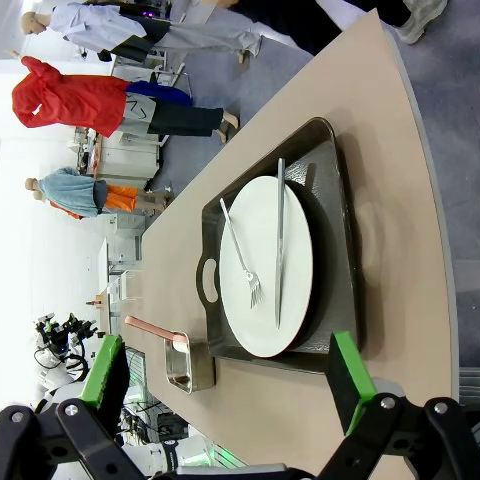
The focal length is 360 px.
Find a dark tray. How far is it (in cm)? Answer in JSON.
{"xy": [315, 172], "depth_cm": 44.0}
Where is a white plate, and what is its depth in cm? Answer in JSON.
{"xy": [255, 207], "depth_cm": 54.3}
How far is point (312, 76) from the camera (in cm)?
45.2
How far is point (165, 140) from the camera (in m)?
4.04
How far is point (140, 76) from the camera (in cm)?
361.6
